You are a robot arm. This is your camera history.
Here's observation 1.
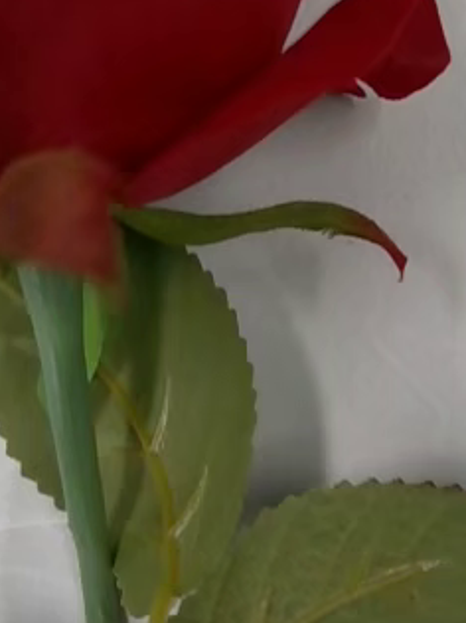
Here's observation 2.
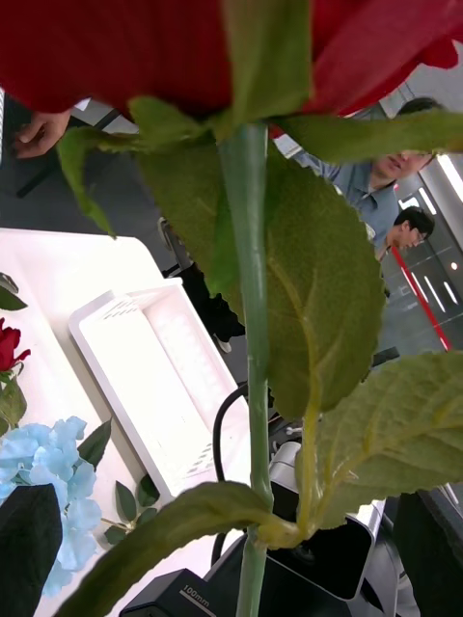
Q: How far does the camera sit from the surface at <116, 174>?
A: 285.8 cm
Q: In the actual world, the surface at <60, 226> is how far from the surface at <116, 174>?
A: 103.9 cm
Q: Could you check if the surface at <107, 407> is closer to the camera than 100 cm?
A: Yes
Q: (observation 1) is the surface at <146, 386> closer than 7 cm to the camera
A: No
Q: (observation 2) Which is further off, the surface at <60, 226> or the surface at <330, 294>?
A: The surface at <60, 226>
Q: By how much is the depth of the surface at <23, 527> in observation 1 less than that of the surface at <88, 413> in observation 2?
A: 46.8 cm
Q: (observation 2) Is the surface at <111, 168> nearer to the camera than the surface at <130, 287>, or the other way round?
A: The surface at <130, 287>
